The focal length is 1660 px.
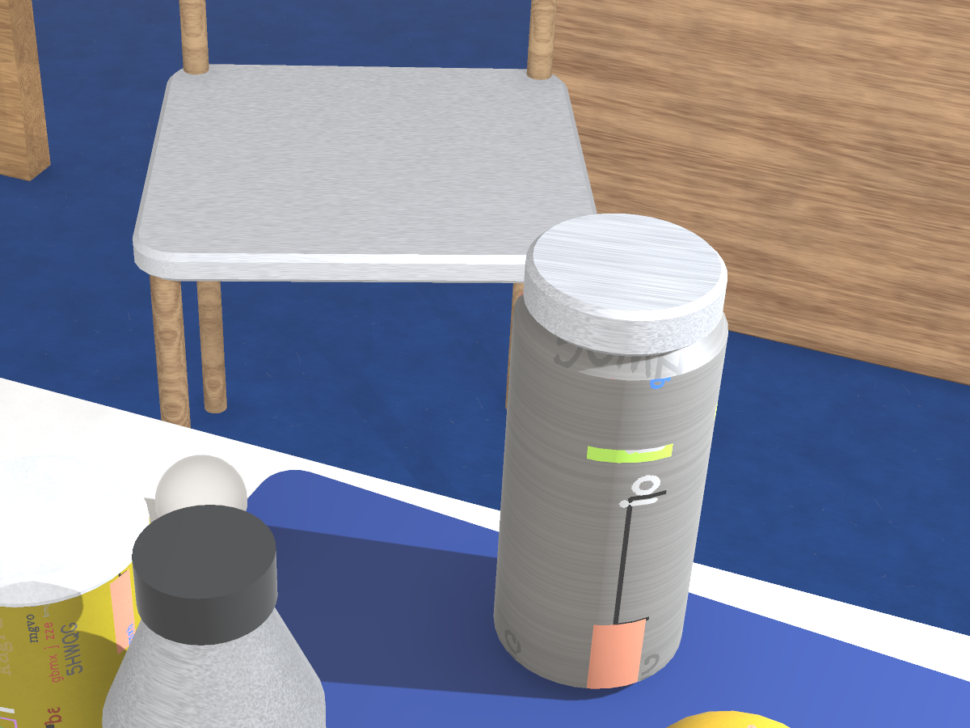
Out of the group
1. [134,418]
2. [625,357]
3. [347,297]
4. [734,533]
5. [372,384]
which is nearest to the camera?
[625,357]

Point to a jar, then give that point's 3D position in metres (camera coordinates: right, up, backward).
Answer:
(607, 446), at (0.035, -0.023, -0.472)

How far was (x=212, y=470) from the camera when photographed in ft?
1.86

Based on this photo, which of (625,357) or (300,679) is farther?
(625,357)

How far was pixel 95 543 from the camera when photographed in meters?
0.38

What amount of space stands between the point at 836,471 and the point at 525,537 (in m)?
1.59

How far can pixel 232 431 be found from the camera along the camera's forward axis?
2.05 m

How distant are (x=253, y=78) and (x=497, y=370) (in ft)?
1.83

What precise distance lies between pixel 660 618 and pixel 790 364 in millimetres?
1745

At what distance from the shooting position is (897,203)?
209.7 cm

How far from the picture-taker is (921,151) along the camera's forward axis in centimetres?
205.0

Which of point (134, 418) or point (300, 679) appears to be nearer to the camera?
point (300, 679)

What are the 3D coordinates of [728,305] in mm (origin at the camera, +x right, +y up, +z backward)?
(332, 80, -2261)

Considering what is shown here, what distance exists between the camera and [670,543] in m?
0.50

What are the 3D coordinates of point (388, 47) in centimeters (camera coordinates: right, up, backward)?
(-17.6, 57.6, -301.6)

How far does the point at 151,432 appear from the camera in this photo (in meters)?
0.64

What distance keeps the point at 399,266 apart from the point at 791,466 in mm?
724

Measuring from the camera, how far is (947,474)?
2.04m
